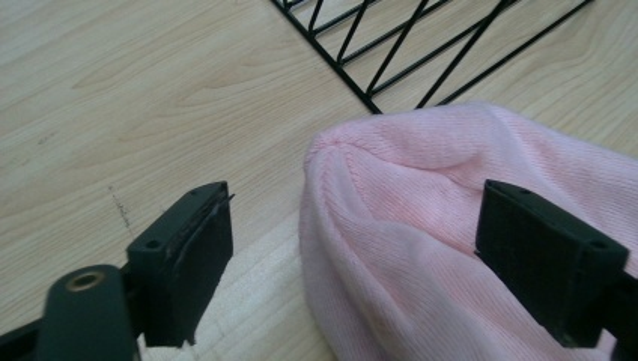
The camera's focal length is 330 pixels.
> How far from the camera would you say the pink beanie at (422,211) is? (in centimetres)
about 14.8 cm
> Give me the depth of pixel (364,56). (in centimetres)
about 22.3 cm
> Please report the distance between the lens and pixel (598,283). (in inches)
about 2.5 in
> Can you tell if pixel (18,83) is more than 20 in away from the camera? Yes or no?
no
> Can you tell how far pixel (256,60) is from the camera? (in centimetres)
about 22.2 cm
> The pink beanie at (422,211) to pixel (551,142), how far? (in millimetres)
about 71 mm
